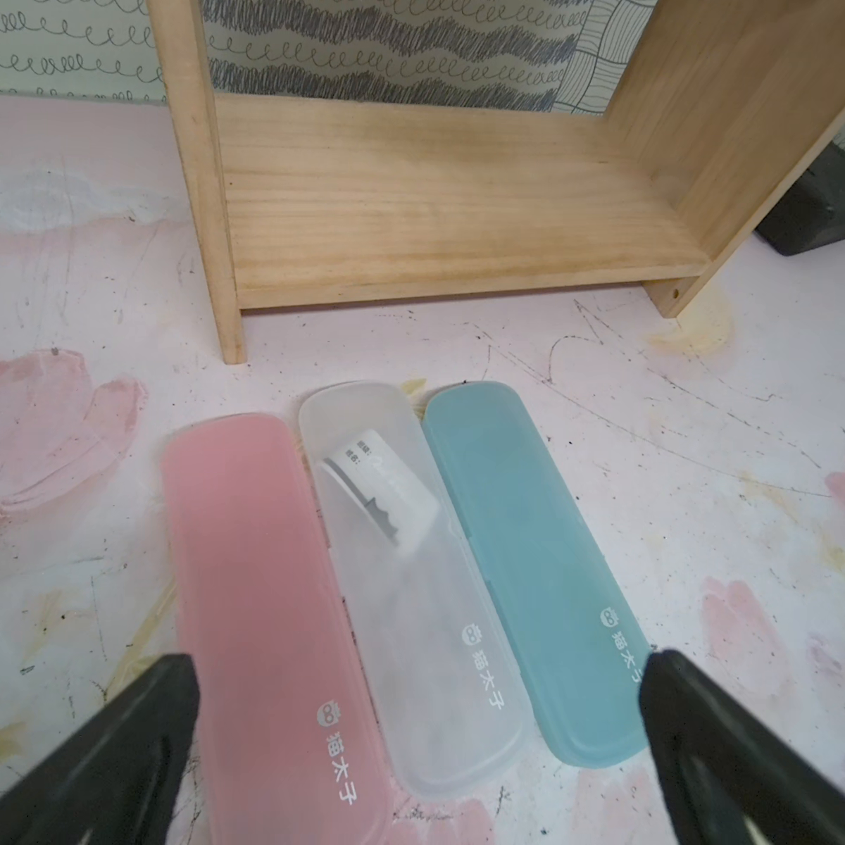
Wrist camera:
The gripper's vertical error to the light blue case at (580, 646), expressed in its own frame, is 0.135 m down.
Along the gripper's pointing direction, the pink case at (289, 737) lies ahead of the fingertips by 0.068 m.
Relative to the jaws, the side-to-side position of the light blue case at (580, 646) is 0.088 m to the right.
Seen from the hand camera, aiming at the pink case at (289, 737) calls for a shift down.
